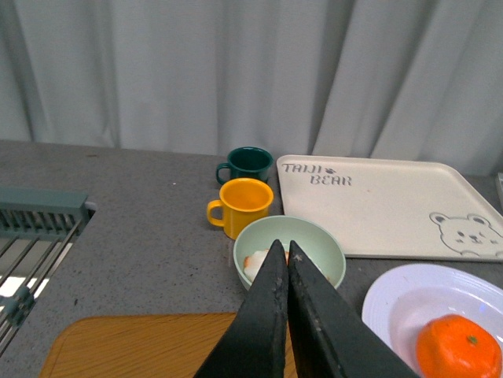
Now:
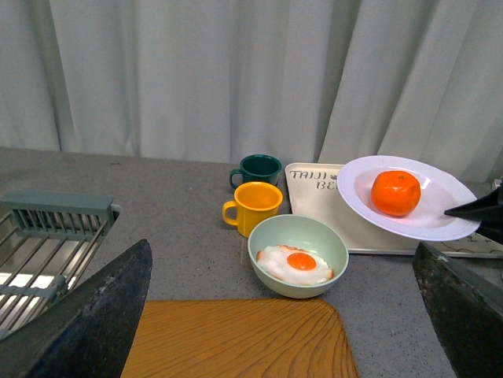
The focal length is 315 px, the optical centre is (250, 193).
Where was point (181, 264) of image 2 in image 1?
[161, 271]
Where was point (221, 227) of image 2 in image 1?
[206, 227]
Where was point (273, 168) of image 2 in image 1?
[263, 162]
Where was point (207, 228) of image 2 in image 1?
[190, 229]
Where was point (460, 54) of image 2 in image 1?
[468, 37]
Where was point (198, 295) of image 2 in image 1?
[178, 308]
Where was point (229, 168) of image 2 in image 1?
[217, 160]
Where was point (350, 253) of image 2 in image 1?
[347, 257]
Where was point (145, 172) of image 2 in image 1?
[125, 166]
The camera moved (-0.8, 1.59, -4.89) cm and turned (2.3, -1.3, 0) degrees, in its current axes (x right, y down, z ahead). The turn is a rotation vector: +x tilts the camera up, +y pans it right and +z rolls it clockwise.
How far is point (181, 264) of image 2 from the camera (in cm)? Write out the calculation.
Same point in image 1: (161, 271)
Lens distortion: small
Corrected for the turn = (161, 271) rotated by (-2.3, 1.3, 0) degrees = (168, 284)
Parallax in y = 284 - 264 = 20 px
Pixels from centre = 284 - 193 = 91 px
Depth = (focal length * move down - pixels from centre * move ahead) / parallax = (315 * 1.59 - 91 * (-4.89)) / 20 = (500.85 - (-444.99)) / 20 = 945.84 / 20 = 47.3 cm
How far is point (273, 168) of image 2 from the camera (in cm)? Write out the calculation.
Same point in image 1: (263, 162)
Lens distortion: small
Corrected for the turn = (263, 162) rotated by (-2.3, 1.3, 0) degrees = (270, 175)
Parallax in y = 175 - 168 = 7 px, too small to triangulate
Depth by eye ≈ 60.6 cm
